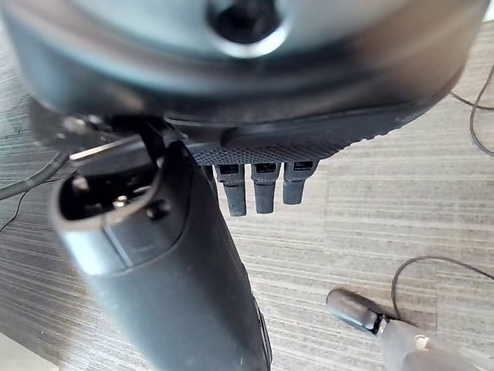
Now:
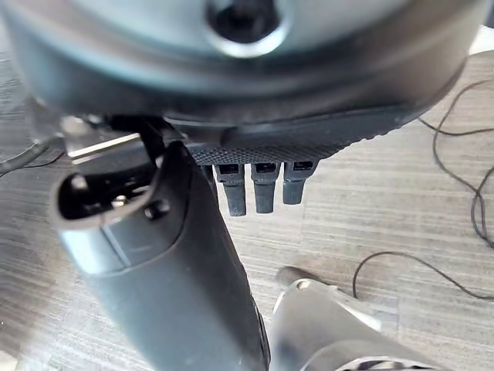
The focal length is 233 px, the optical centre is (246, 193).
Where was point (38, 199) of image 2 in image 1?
hidden
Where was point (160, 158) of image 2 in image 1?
on the gripper
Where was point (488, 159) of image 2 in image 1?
out of view
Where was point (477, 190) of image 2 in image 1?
out of view
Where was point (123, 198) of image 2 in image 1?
on the gripper
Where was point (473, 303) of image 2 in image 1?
out of view
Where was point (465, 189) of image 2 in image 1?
out of view
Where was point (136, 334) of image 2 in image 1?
on the gripper
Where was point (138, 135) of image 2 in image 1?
on the gripper
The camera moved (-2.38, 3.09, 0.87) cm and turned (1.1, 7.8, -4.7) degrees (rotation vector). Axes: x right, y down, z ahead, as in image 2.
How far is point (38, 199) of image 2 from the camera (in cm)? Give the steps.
Match in image 1: hidden, so can't triangulate
Depth by eye: about 95.8 cm
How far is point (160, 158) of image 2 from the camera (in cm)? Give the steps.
Match in image 1: it moves with the camera, so can't triangulate
Depth by eye: about 5.9 cm
